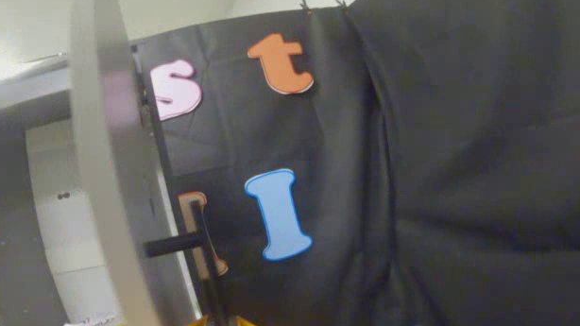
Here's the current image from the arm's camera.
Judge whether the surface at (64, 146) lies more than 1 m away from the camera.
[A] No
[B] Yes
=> [A]
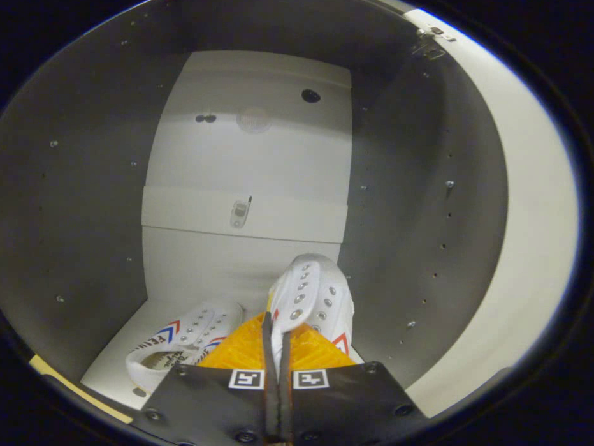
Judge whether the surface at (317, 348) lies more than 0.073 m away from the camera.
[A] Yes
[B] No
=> [A]
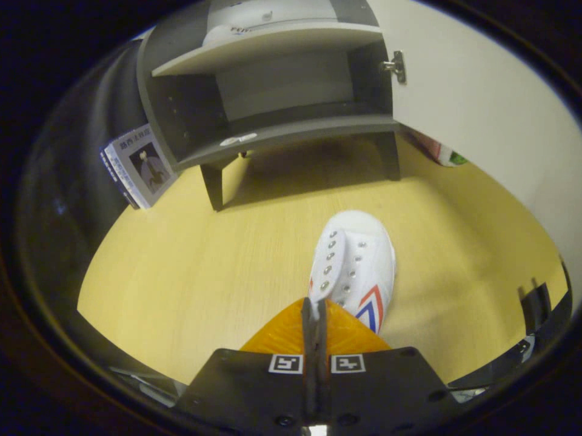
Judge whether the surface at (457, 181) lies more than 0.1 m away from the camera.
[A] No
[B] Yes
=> [B]
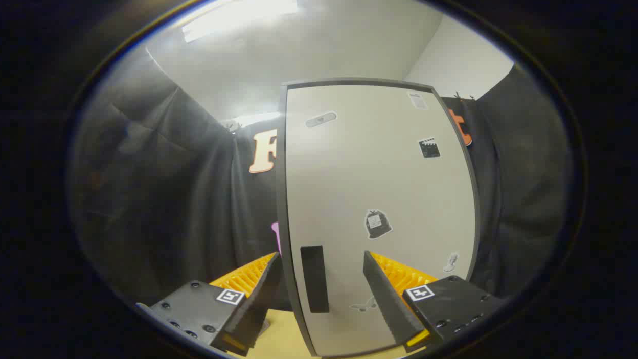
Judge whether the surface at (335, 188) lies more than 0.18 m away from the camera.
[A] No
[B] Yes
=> [B]
